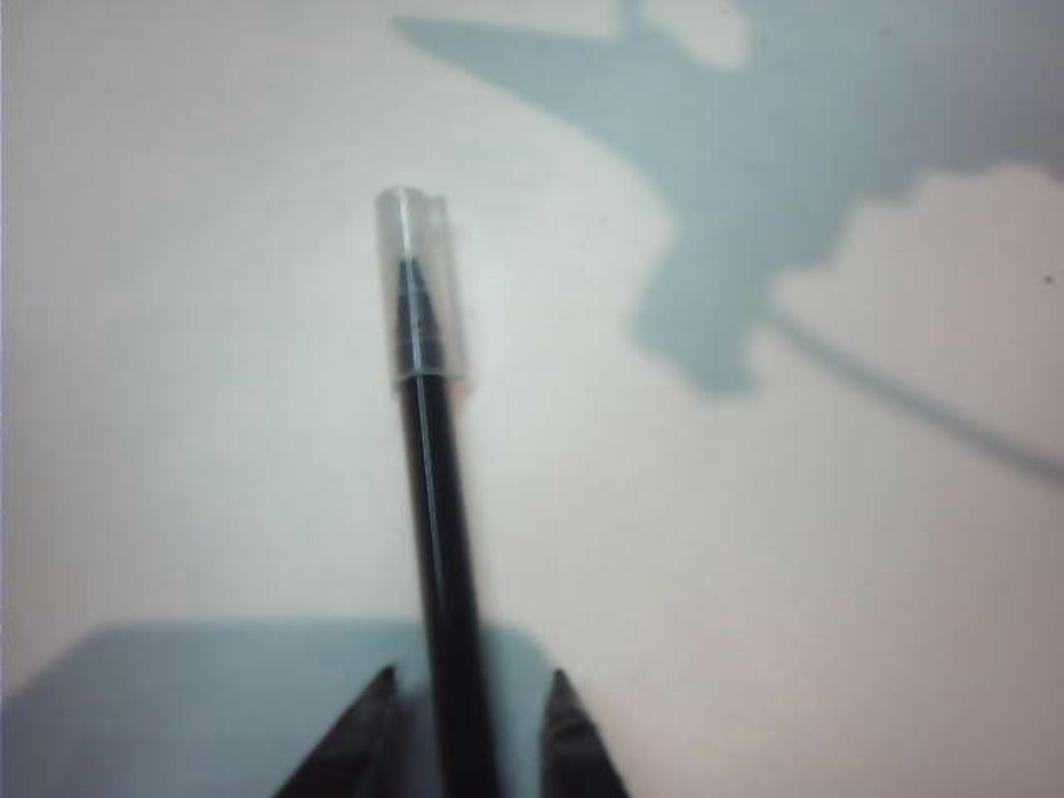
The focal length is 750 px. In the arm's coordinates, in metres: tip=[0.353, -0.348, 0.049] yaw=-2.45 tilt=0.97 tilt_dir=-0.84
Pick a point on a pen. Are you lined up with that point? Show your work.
Pen: pixel (436, 517)
Going straight down, the gripper lands at: (479, 707)
Offset right in the image ≈ -0.008 m
Offset up in the image ≈ 0.025 m
Image right, in the arm's axes = (cos(yaw), sin(yaw)) = (cos(-2.45), sin(-2.45)) = (-0.770, -0.638)
Image up, in the arm's axes = (-sin(yaw), cos(yaw)) = (0.638, -0.770)
Move = offset right * image right + offset up * image up = -0.008 * (-0.770, -0.638) + 0.025 * (0.638, -0.770) = (0.022, -0.014) m
New position = tip + move = (0.353, -0.348) + (0.022, -0.014) = (0.375, -0.362) m
Length of the move = sqrt(0.022^2 + (-0.014)^2) = 0.026 m
Lined up (within 0.02 m)? 0.026 >= 0.02, so no
